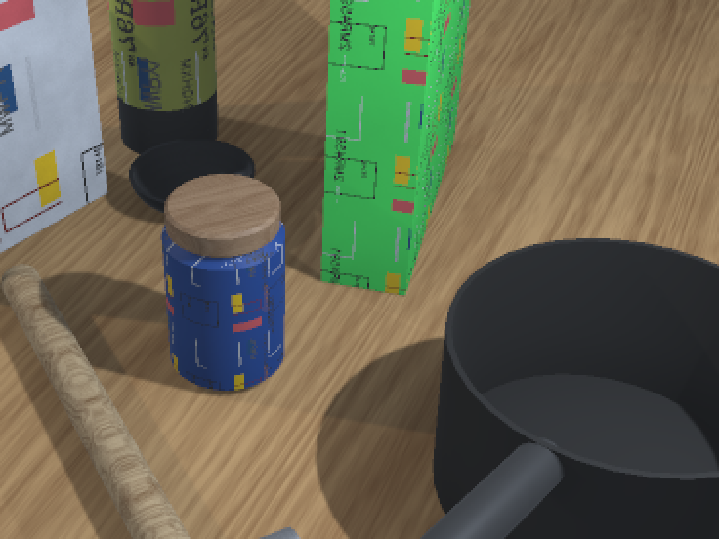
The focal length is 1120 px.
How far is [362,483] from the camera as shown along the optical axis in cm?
58.4

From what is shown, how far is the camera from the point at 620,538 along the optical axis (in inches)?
19.51

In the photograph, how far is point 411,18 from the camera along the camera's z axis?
0.605m

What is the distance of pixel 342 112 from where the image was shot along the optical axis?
64.6 centimetres

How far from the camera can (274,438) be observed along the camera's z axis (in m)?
0.607

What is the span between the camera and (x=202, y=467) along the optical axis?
23.07 inches

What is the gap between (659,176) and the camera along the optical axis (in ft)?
2.755

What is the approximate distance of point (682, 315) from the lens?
0.614 metres
